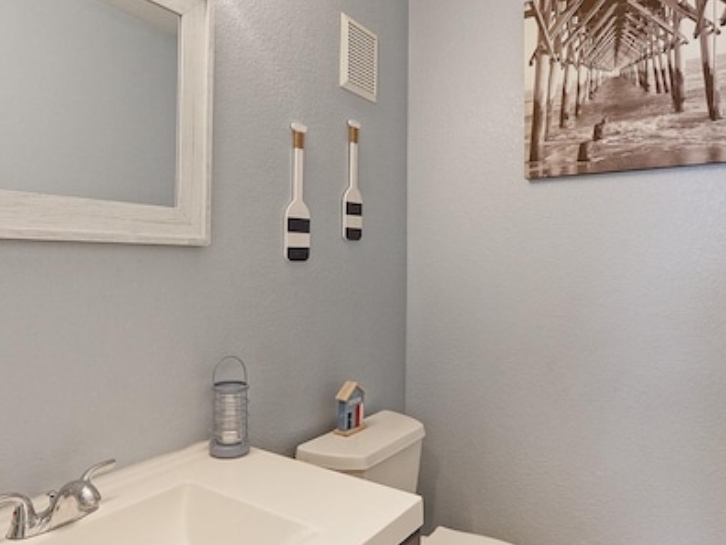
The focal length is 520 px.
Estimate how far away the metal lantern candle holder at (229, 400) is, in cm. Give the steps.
Endpoints: (229, 354), (229, 458)
Physical size ~ 23.6 cm
Size in pixels = 458 - 354 = 104 px
Distance from the camera = focal length * physical size / size in pixels = 520 * 23.6 / 104 = 118.0 cm
